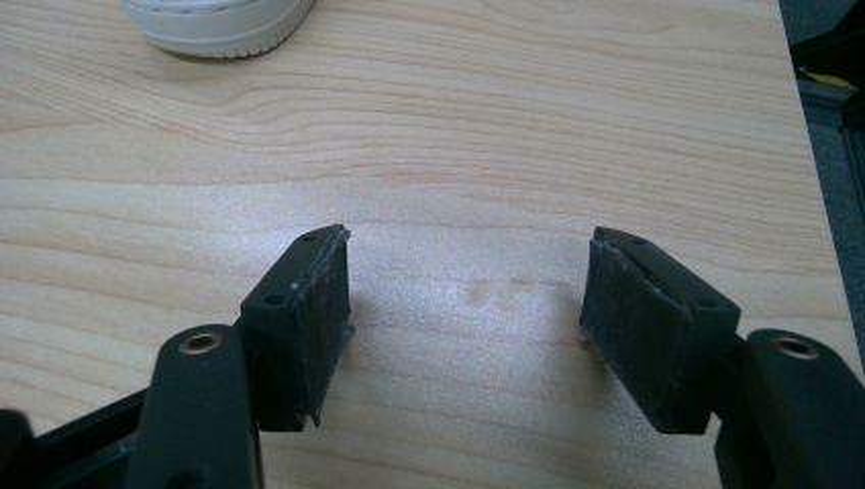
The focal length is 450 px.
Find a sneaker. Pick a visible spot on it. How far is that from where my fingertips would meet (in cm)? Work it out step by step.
Where the fingertips would meet: pixel (466, 270), depth ≈ 11.2 cm
Sneaker: pixel (198, 27), depth ≈ 13.7 cm
Forward = object depth − fingertip depth = 13.7 − 11.2 = 2.5 cm
Right of the fingertips ≈ -8.1 cm
Down from the fingertips ≈ -7.4 cm
Total distance = √(forward² + right² + down²) = √(2.5² + (-8.1)² + (-7.4)²) = 11.3 cm
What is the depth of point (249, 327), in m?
0.06
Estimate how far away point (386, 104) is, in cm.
14.1
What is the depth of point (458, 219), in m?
0.12
